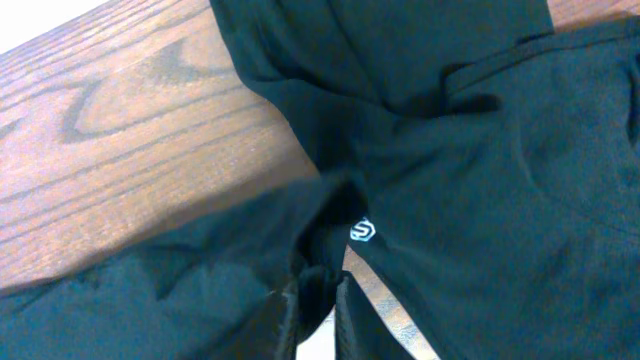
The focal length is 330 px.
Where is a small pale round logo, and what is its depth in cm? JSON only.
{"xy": [363, 230], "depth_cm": 20.8}
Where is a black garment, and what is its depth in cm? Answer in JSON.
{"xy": [490, 179], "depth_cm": 19.1}
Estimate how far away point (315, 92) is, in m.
0.217
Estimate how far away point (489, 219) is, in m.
0.192
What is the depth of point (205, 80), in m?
0.249
